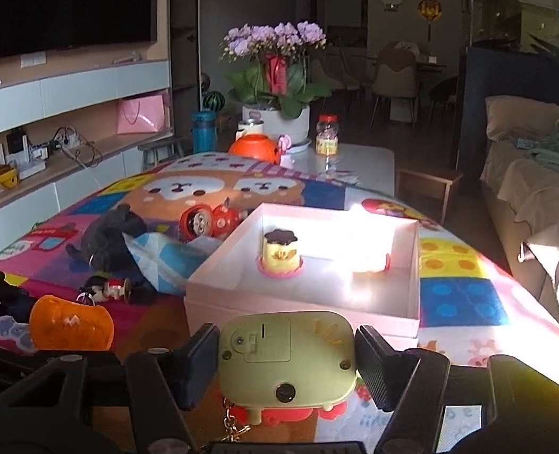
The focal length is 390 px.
Looking at this photo, what's the depth of the red doll at x=209, y=220?
about 526 mm

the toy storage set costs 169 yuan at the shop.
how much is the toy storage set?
it costs 169 yuan.

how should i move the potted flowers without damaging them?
hold the pot firmly with both hands and keep it upright so the stems don't get knocked.

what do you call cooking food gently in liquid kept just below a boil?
simmering

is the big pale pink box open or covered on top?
it's open on top, so you can see inside it.

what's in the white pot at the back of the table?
pinkish-purple flowers

